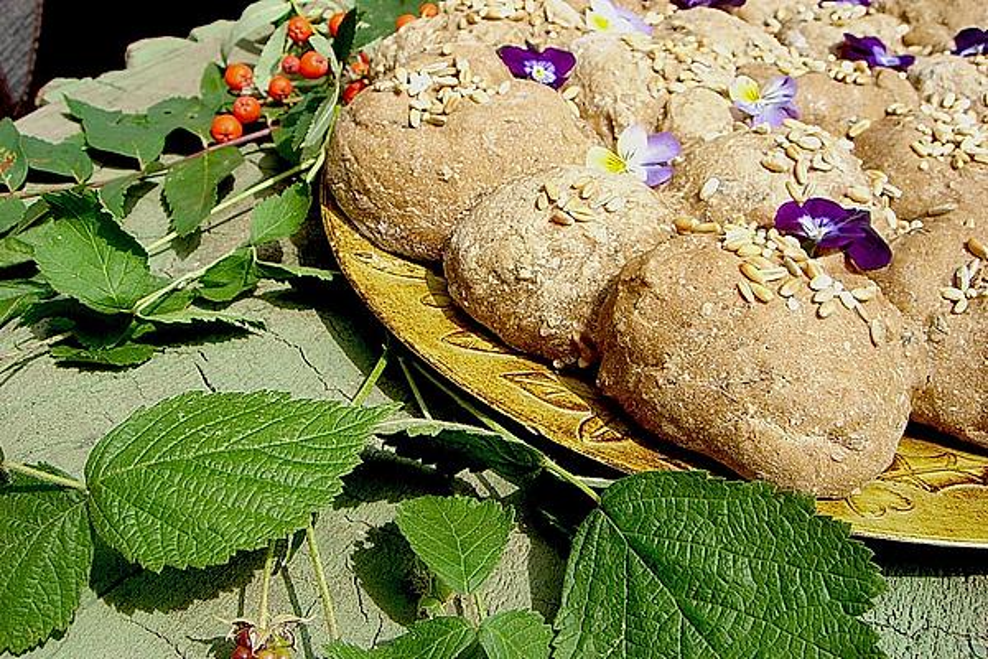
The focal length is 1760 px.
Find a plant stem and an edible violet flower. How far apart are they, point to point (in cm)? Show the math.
Plant stem: at (511, 435), depth ≈ 45.5 cm
Edible violet flower: at (835, 231), depth ≈ 46.6 cm
Difference across the image ≈ 10.1 cm
Depth difference = 46.6 - 45.5 = 1.1 cm
Distance = √(difference across the image² + depth difference²) = √(10.1² + 1.1²) = 10.2 cm
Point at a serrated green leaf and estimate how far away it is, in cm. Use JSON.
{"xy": [221, 475], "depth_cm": 41.4}
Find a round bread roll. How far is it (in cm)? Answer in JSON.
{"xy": [756, 371], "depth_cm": 43.6}
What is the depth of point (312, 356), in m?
0.516
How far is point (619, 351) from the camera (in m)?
0.454
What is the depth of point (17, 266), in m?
0.553
